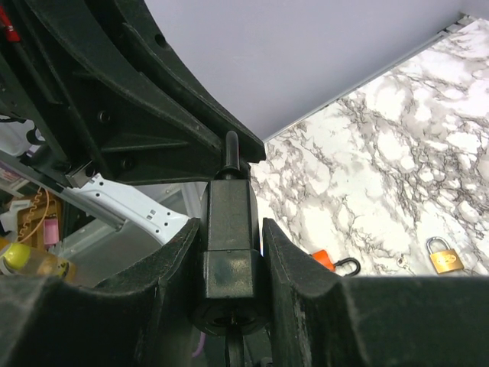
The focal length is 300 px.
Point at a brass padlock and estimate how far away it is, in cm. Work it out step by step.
Location: (445, 260)
Opposite edges: (435, 237), (451, 270)
Size in pixels = √((451 - 435)² + (270 - 237)²) = 37 px
True size ≈ 5.8 cm
Depth = focal length × true size / size in pixels = 300 × 5.8 / 37 = 47.0 cm
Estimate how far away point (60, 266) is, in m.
0.777
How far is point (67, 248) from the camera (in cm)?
87.9
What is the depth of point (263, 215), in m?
0.655
